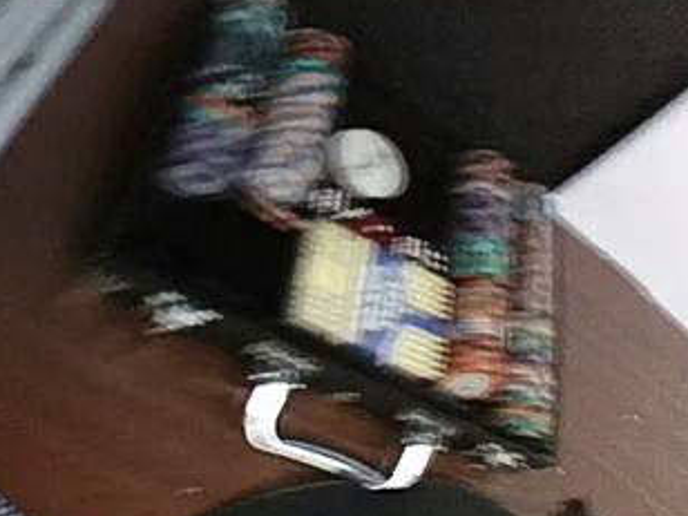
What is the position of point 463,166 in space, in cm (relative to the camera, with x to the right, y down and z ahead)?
(8.0, -6.0, 49.3)

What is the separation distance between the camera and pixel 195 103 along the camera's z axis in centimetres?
36.2

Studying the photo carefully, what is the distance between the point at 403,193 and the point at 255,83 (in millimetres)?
138

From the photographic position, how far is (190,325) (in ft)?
1.08

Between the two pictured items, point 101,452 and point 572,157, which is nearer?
point 101,452

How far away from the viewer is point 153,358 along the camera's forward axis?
0.34 m

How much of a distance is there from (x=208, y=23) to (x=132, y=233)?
0.471 feet

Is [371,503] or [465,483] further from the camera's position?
[465,483]

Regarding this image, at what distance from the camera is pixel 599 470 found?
0.53 metres

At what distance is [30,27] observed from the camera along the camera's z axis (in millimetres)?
384

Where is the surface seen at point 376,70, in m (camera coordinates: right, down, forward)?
(0.021, -0.118, 0.465)

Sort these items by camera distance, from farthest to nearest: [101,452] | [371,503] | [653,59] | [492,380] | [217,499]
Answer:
[653,59] > [492,380] > [371,503] > [217,499] > [101,452]

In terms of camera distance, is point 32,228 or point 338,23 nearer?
point 32,228

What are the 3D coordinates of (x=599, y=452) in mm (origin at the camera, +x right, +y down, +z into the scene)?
(193, 148, 536)

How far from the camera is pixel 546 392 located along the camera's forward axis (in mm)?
442

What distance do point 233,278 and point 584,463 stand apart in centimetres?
31.3

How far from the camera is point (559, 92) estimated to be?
476mm

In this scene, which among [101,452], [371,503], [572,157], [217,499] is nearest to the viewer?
[101,452]

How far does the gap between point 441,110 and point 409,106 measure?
2.3cm

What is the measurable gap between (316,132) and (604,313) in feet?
1.10

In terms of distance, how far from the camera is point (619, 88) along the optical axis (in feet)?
1.55

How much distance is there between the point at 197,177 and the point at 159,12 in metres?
0.13

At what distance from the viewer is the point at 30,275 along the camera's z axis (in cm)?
31.1
